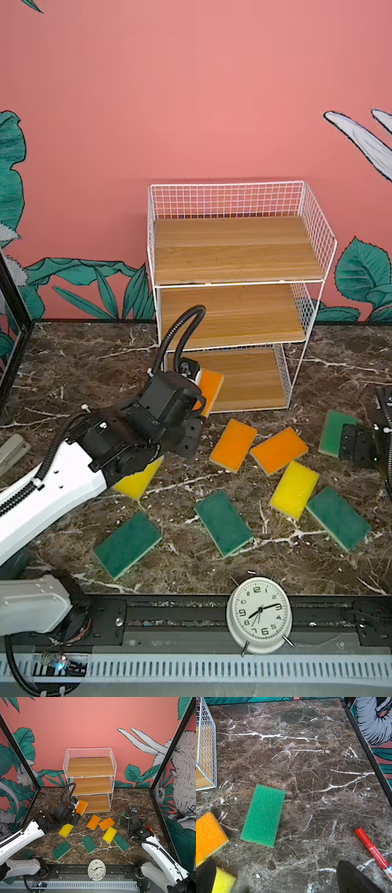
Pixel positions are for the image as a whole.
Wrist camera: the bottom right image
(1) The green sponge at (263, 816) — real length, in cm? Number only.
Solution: 11.4
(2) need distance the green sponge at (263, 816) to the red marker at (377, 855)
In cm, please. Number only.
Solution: 23.1
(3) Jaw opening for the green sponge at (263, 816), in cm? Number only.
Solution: 6.7
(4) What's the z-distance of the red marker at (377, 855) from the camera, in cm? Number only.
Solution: 24.2
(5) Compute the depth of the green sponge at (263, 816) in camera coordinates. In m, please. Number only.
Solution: 0.261
